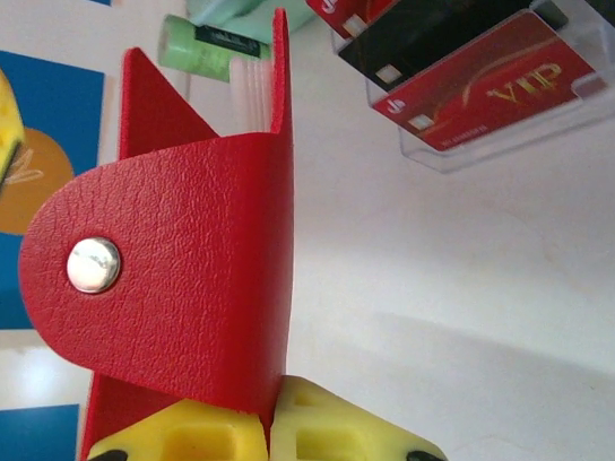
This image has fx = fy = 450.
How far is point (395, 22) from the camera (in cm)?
19.7
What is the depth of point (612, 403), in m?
0.170
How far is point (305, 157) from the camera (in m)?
0.388
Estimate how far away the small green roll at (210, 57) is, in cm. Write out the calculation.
Actual span ~ 4.6 cm
Opposite edges: (205, 76), (219, 30)
Span in the image = sqrt((219 - 205)**2 + (76 - 30)**2) = 48 px
Depth = focal length * actual span / span in the image = 450 * 4.6 / 48 = 43.1 cm
